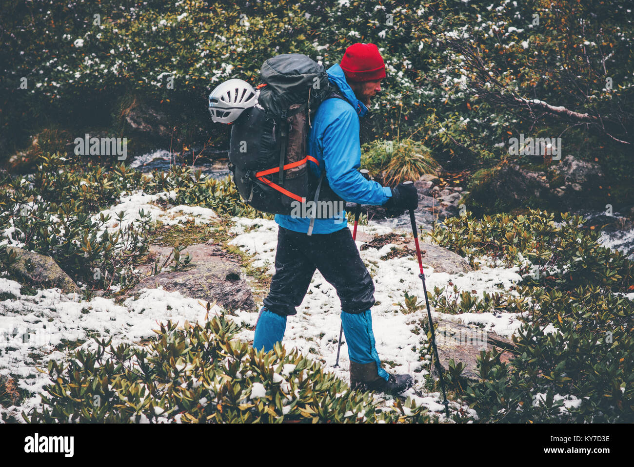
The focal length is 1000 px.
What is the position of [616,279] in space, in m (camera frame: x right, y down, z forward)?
(3.87, 0.59, 12.90)

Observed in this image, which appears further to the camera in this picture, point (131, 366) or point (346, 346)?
point (346, 346)

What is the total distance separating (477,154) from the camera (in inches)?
786

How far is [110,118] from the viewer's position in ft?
73.9

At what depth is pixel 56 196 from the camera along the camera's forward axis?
16.2m

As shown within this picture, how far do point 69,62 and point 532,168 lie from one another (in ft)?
34.4

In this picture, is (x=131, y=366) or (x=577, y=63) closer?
(x=131, y=366)

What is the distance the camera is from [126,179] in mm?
17453

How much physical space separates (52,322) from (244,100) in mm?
4107

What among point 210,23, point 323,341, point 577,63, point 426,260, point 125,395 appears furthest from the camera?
point 210,23

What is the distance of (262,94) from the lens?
7.27 metres

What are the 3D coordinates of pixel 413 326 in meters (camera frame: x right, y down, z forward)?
(1.06, 1.02, 11.04)

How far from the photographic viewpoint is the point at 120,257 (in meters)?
12.8

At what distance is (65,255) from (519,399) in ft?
20.2

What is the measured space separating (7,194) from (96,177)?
2.31m

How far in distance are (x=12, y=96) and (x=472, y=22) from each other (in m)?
10.2

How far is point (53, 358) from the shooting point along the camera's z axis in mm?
9148

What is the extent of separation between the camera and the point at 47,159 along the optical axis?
17.7 metres

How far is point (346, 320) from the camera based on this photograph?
8117mm

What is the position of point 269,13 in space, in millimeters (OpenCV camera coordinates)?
(-1075, -5006, 22828)

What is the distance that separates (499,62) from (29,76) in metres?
10.1

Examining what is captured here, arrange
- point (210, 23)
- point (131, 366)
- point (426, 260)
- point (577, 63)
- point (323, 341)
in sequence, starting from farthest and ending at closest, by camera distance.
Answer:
point (210, 23) → point (577, 63) → point (426, 260) → point (323, 341) → point (131, 366)

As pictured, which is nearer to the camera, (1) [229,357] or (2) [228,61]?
(1) [229,357]
